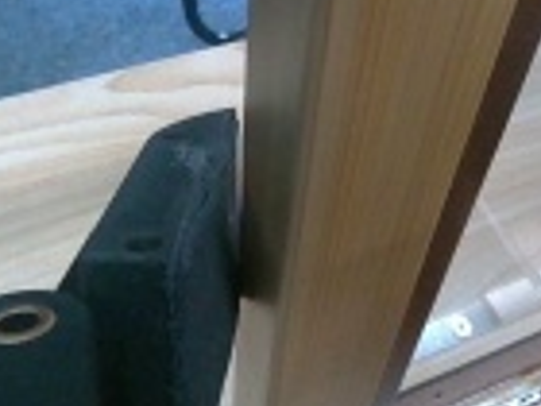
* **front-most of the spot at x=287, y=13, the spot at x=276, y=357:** The spot at x=287, y=13
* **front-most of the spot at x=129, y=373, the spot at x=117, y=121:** The spot at x=129, y=373
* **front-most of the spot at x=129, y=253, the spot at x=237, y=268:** The spot at x=129, y=253
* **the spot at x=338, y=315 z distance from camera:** 10 cm
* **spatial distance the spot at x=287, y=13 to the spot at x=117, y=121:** 25 cm
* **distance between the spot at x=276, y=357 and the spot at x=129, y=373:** 3 cm
